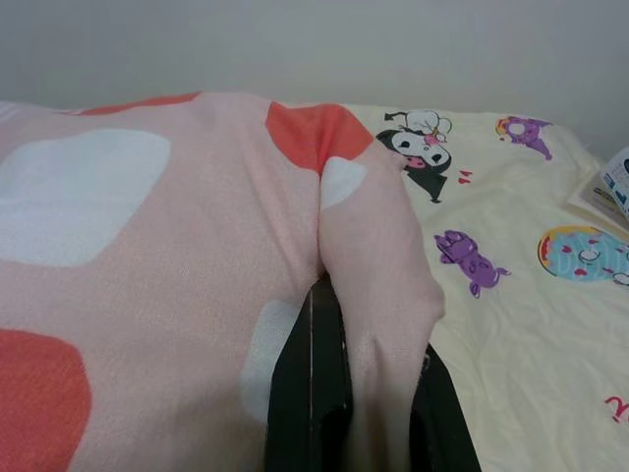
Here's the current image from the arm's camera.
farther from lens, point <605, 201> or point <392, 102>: Point <392, 102>
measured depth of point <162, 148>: 120 mm
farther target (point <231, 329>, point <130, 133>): Point <130, 133>
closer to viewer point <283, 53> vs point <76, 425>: Point <76, 425>
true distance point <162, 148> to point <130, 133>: 14 mm
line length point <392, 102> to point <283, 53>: 262 mm
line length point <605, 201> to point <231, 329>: 775 mm
